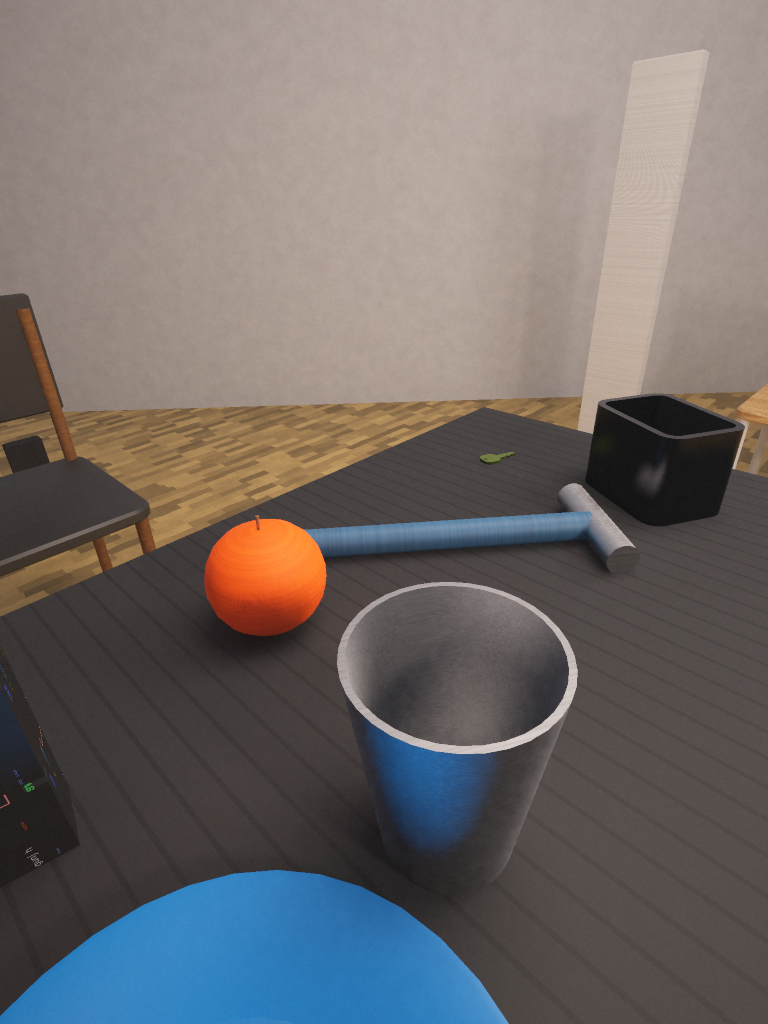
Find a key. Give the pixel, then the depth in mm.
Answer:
[494, 458], 641 mm

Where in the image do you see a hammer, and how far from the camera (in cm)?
(491,533), 47.0 cm

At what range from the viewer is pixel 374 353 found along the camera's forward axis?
3038 mm

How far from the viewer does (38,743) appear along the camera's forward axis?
254 mm

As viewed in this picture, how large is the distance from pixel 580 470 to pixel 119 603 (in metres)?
0.474

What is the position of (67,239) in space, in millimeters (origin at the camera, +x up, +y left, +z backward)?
(1345, 1562, -2751)

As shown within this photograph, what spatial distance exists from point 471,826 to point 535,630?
80mm

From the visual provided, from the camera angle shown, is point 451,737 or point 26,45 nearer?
point 451,737

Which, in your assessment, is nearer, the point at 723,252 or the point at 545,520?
the point at 545,520

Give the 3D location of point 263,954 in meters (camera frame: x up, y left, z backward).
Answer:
(-0.173, 0.047, -0.219)

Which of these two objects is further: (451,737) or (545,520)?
(545,520)

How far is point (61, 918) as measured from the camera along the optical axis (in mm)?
241

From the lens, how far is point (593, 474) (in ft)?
1.878

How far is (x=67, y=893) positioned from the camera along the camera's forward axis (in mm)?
250

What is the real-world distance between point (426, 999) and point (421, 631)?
13.5 cm

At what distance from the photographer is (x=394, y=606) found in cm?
25.1

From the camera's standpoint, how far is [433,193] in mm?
2670

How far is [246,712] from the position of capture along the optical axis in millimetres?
336

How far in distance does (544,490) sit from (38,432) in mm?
3068
